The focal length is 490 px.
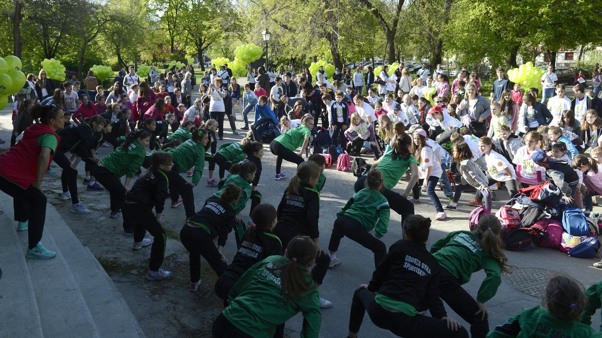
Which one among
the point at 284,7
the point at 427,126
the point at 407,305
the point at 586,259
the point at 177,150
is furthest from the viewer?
the point at 284,7

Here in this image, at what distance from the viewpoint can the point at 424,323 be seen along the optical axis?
3.76 m

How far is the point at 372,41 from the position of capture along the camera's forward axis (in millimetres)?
31875

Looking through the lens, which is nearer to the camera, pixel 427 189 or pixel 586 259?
pixel 586 259

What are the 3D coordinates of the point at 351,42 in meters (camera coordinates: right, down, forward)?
(2.87, -7.13, 27.52)

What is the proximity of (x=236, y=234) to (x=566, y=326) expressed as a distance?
3.68 metres

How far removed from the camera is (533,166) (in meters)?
7.91

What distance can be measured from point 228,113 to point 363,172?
651 cm

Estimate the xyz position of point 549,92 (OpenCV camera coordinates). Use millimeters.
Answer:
(8364, -2581, 16469)

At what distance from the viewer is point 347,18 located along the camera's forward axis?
86.9ft

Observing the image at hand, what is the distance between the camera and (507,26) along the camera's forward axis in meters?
23.4

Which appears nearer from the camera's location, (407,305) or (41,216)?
(407,305)

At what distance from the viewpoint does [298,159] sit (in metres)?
9.63

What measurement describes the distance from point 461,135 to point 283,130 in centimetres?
468

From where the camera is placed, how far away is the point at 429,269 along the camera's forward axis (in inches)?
153

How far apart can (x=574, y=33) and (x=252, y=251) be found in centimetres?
2436

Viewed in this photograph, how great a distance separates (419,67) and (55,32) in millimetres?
29835

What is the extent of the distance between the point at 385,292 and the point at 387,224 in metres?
1.63

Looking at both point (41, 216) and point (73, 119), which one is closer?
point (41, 216)

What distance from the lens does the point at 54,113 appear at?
5598 millimetres

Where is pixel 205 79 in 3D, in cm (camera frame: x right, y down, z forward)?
(-515, -482, 2638)

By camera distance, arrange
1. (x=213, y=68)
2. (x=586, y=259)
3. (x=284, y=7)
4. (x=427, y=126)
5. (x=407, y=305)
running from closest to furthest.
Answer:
(x=407, y=305) < (x=586, y=259) < (x=427, y=126) < (x=213, y=68) < (x=284, y=7)

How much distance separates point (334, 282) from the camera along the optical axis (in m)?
5.89
